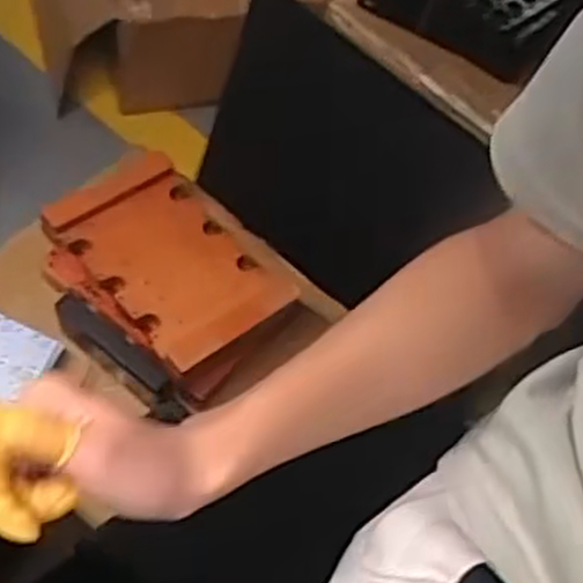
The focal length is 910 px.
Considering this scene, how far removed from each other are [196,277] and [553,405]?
528 millimetres

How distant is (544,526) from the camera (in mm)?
498

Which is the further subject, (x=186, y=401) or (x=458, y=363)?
(x=186, y=401)

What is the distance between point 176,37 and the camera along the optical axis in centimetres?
134.4

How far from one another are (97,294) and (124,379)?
0.336 ft

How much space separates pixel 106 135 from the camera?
1.476 m

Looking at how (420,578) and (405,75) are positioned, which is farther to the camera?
(405,75)

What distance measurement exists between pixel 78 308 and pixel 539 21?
584 millimetres

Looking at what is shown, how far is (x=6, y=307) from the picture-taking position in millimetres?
1071

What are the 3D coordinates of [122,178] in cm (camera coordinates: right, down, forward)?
(-19.4, -12.9, 104.0)

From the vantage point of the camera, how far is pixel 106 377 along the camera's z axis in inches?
39.01

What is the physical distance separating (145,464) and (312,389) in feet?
0.313

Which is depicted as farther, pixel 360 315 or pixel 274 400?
pixel 360 315

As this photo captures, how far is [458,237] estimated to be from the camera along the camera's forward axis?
21.39 inches

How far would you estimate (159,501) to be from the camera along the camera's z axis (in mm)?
433

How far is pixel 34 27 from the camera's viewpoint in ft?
5.318

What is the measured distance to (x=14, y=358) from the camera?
94.7 centimetres

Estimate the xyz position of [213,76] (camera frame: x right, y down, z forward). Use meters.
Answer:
(-0.121, -0.326, 1.417)

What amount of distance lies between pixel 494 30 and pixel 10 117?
780mm

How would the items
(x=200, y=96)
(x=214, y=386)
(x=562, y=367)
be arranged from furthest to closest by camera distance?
(x=200, y=96)
(x=214, y=386)
(x=562, y=367)

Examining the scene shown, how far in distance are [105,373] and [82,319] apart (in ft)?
0.216

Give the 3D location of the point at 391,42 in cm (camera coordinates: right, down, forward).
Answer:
(11.3, -28.4, 108.8)

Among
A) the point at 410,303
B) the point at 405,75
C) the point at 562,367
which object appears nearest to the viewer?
the point at 410,303
